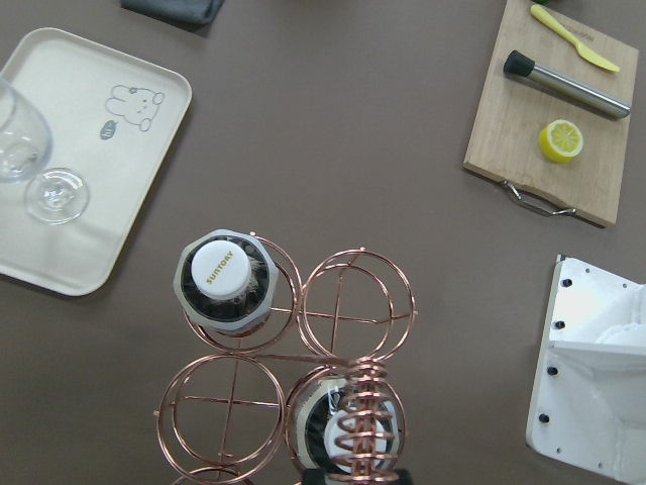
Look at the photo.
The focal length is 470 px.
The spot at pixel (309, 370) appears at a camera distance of 55.7 cm.
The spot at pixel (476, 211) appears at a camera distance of 65.8 cm.
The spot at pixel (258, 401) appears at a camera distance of 53.7 cm.
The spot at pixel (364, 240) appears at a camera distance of 61.4 cm.
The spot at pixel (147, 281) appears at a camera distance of 54.8 cm.
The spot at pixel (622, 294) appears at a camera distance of 65.2 cm.
